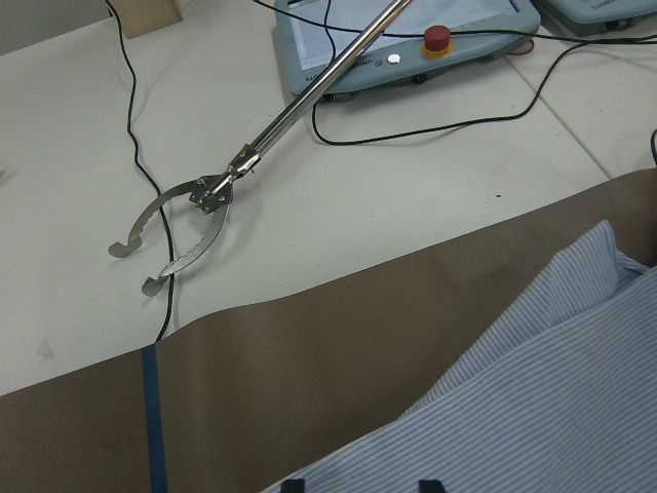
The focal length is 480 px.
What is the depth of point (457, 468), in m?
0.217
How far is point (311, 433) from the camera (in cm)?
26.8
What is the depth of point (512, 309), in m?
0.255
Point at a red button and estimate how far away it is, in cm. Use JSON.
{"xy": [436, 36], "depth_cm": 52.6}
